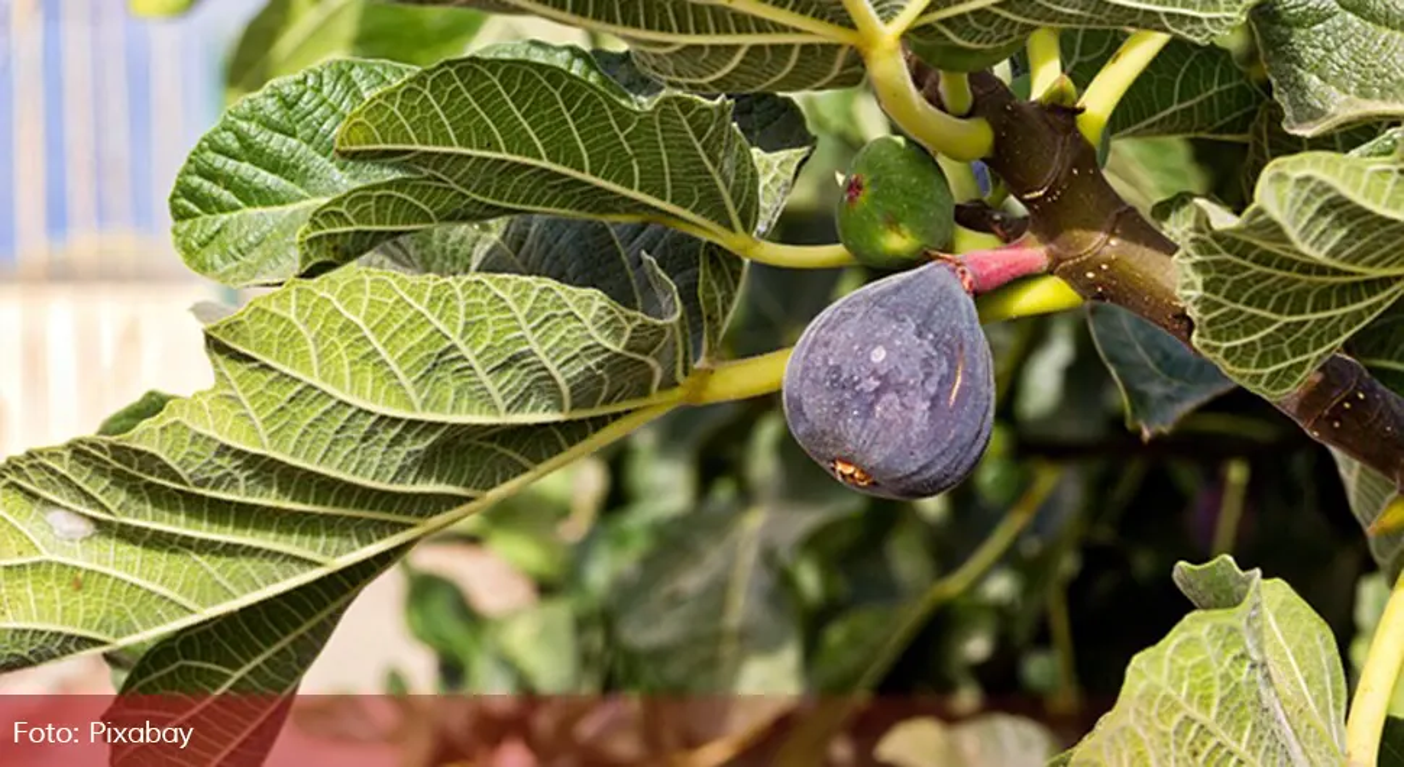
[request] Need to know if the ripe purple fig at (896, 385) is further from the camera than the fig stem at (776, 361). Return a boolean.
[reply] False
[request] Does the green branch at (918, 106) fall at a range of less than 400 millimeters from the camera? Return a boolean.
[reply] False
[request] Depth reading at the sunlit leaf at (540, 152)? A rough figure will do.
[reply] 563 millimeters.
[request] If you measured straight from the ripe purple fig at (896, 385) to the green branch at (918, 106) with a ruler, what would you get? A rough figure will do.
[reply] 66 millimeters.
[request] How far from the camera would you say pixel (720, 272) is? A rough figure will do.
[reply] 617 millimeters.
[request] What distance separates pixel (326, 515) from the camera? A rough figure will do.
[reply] 621 millimeters.
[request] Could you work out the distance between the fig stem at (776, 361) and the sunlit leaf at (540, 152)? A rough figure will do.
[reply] 89 millimeters.
